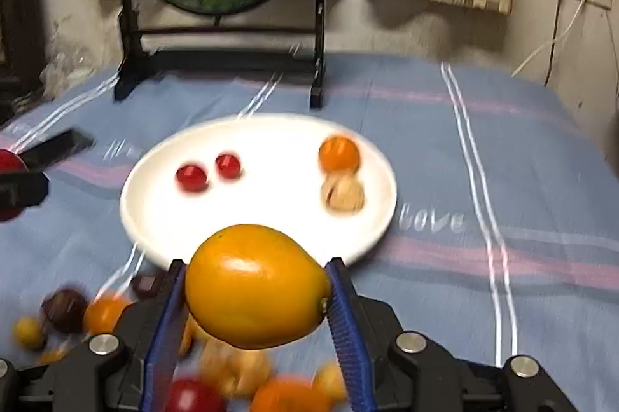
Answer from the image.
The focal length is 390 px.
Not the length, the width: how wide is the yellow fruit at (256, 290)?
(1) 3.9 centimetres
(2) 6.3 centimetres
(1)
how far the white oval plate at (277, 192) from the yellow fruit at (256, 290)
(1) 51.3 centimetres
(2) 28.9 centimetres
(2)
